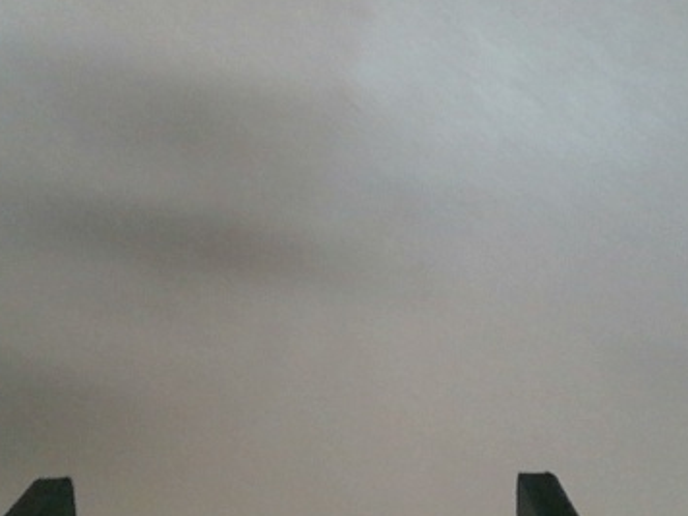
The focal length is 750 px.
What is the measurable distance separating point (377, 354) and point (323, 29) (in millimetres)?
199

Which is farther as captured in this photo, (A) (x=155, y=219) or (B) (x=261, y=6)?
(A) (x=155, y=219)

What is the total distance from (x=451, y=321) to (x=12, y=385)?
0.280m

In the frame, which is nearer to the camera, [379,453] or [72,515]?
[72,515]

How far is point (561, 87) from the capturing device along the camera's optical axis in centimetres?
43.0

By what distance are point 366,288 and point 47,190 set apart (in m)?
0.202

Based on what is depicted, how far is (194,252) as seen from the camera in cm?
45.7

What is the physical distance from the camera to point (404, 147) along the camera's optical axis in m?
0.440

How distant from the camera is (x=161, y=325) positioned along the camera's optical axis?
0.468 meters

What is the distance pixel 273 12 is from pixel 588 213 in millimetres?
221

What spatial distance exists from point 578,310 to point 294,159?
0.197 meters

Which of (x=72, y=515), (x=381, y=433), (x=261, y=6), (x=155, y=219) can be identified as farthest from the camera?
(x=381, y=433)

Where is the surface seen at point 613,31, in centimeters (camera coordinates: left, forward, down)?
(-15.5, 42.2, -13.0)

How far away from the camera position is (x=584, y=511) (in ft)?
1.620

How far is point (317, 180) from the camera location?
0.445 meters

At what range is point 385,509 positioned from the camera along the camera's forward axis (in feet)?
1.626

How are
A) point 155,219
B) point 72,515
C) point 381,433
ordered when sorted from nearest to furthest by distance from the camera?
point 72,515 < point 155,219 < point 381,433

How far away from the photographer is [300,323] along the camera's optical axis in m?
0.466

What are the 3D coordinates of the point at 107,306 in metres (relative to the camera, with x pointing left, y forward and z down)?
(0.146, 0.466, 0.030)

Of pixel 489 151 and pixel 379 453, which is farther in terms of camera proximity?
pixel 379 453

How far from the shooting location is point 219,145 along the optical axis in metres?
0.441

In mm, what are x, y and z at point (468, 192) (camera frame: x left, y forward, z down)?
(-74, 445, -40)

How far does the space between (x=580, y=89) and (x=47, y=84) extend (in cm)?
31.3
